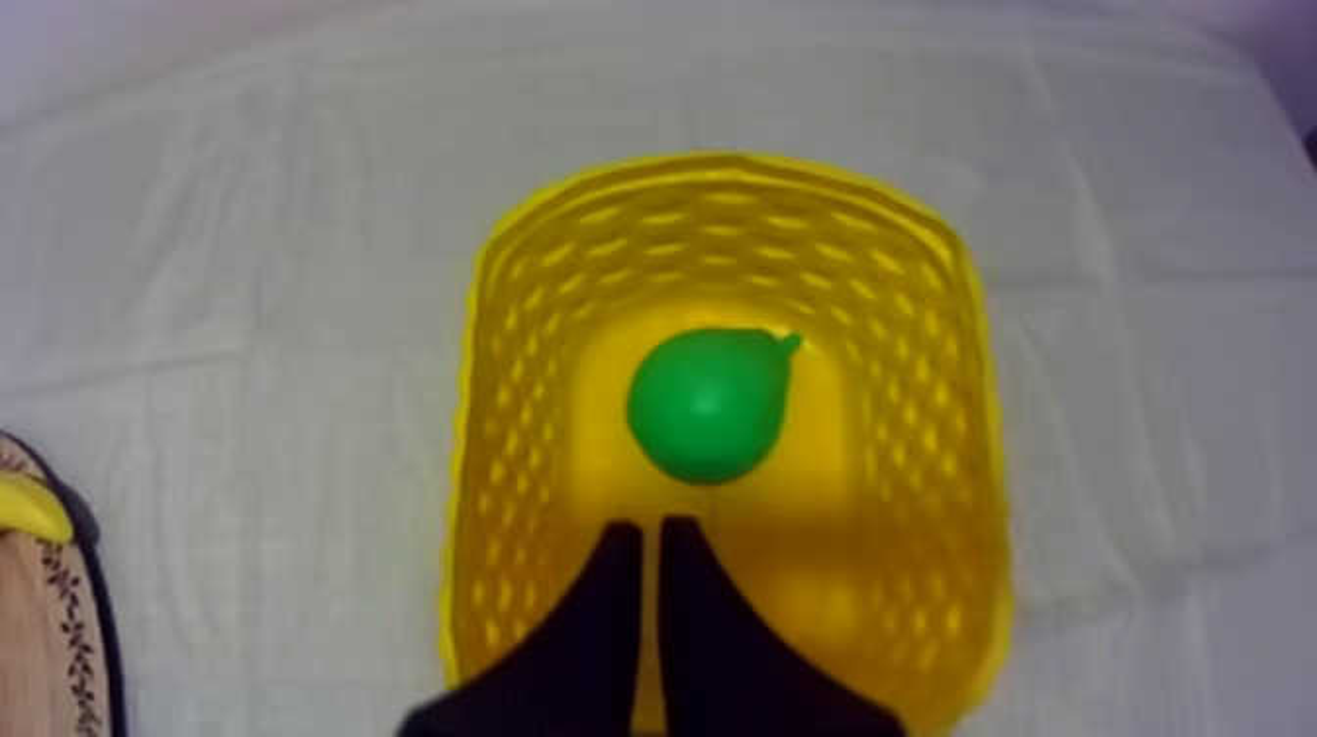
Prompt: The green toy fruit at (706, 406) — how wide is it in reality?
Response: 60 millimeters.

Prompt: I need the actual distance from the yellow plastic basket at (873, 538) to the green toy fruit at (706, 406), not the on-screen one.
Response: 96 millimeters.

